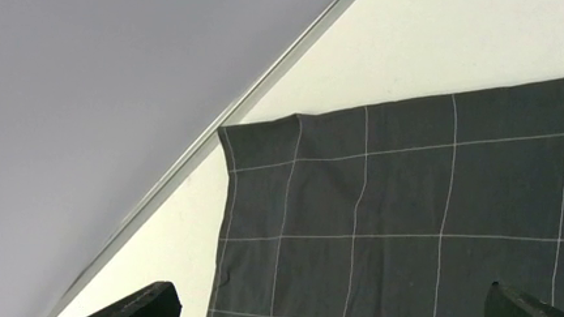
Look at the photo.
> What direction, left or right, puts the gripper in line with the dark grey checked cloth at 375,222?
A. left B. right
B
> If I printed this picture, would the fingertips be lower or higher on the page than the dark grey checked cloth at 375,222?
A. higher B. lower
B
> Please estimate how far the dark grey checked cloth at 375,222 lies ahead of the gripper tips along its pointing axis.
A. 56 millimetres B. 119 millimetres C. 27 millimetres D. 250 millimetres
D
